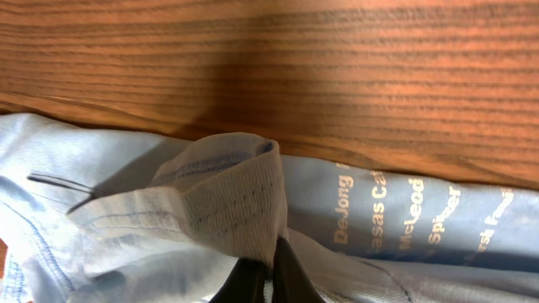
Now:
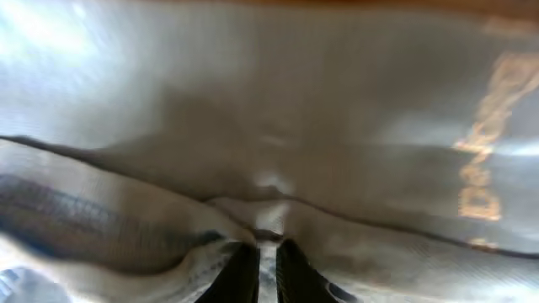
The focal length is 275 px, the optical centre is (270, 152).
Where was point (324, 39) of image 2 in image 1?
[283, 160]
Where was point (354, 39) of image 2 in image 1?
[295, 161]
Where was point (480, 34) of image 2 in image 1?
[341, 162]
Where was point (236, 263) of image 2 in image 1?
on the gripper
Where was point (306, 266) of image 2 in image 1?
on the gripper
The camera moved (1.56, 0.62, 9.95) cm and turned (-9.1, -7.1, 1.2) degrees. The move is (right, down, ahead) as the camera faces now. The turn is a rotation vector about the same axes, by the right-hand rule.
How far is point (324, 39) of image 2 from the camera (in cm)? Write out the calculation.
Same point in image 1: (283, 160)
Lens distortion: small
With the camera's turn undone = (283, 160) rotated by (9.1, 7.1, -1.2) degrees = (318, 115)
Parallax in y = 115 - 39 = 76 px
Pixels from centre = 115 - 152 = -37 px
Depth = (focal length * move down - pixels from centre * move ahead) / parallax = (275 * 0.62 - (-37) * 9.95) / 76 = (170.5 - (-368.15)) / 76 = 538.65 / 76 = 7.1 cm
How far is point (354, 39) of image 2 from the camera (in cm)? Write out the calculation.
Same point in image 1: (295, 161)
Lens distortion: small
With the camera's turn undone = (295, 161) rotated by (9.1, 7.1, -1.2) degrees = (330, 116)
Parallax in y = 116 - 39 = 77 px
Pixels from centre = 116 - 152 = -36 px
Depth = (focal length * move down - pixels from centre * move ahead) / parallax = (275 * 0.62 - (-36) * 9.95) / 77 = (170.5 - (-358.2)) / 77 = 528.7 / 77 = 6.9 cm
